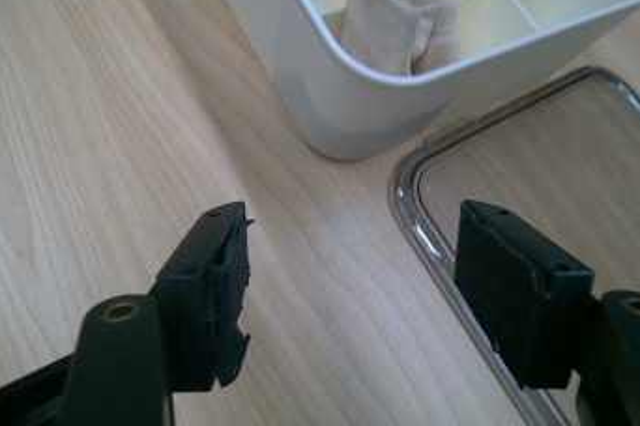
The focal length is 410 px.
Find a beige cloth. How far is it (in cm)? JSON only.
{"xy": [399, 36], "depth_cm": 18.2}
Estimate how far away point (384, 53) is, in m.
0.186
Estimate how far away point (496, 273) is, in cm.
8.3
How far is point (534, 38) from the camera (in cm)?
16.2
